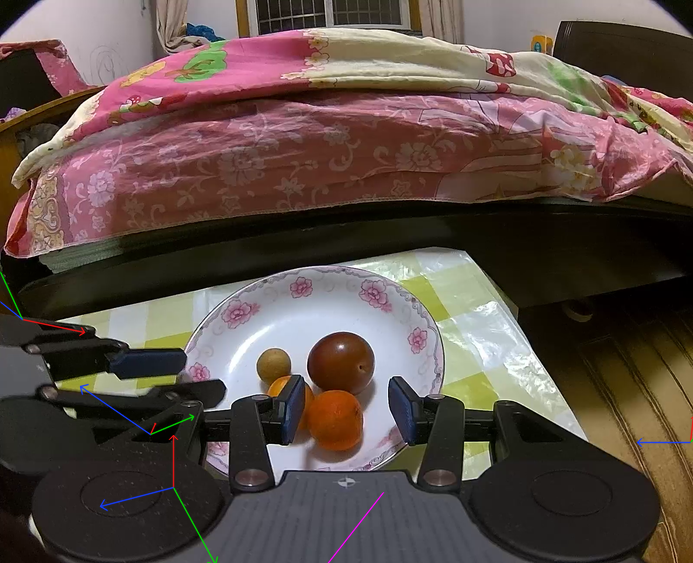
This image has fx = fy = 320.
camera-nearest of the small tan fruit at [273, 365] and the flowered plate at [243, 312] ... small tan fruit
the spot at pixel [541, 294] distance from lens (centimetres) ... 38.9
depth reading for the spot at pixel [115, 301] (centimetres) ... 31.2
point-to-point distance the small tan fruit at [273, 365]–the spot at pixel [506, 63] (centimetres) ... 44.2
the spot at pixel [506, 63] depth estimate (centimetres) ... 28.7
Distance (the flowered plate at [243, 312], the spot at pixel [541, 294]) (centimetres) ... 37.9
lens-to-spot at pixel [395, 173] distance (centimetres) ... 28.2
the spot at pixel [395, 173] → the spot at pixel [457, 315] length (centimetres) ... 14.3
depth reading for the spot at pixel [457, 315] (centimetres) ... 25.8
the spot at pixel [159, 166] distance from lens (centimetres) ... 25.1
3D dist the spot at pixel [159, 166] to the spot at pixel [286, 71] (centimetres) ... 16.6
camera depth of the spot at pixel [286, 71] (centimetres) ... 27.2
